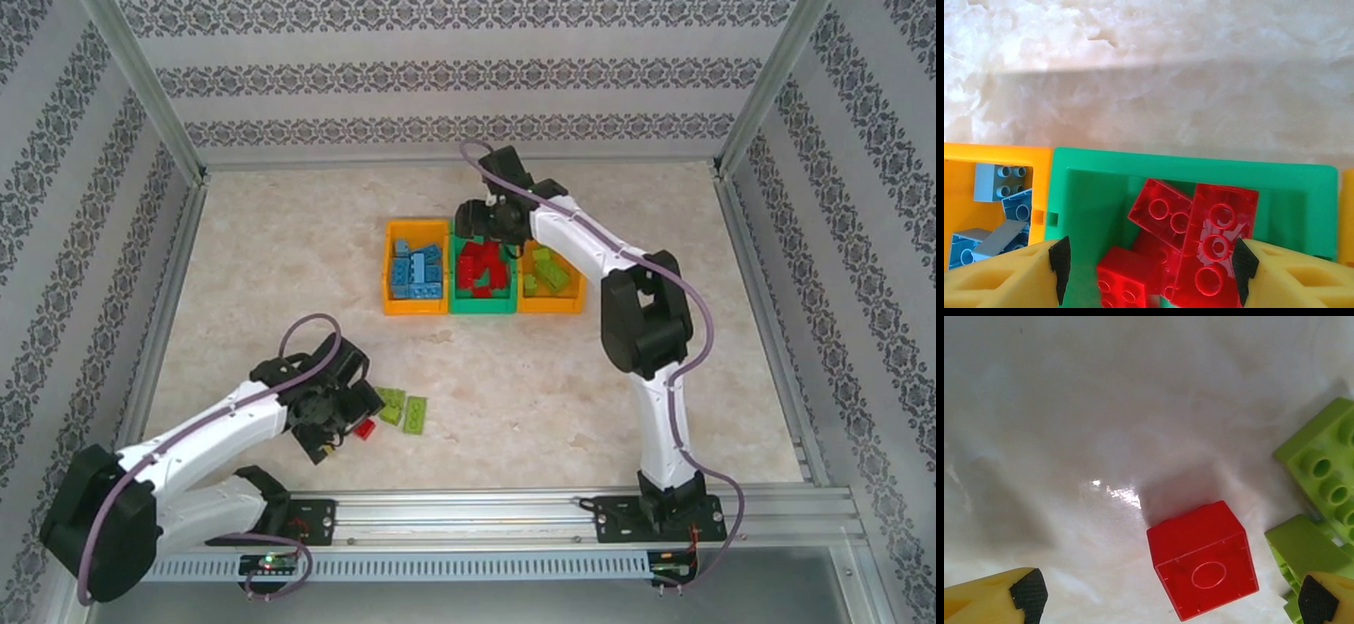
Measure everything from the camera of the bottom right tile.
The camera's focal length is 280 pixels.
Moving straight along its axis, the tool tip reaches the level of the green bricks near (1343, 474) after 3 cm.
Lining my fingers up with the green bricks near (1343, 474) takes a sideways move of 7 cm to the right.
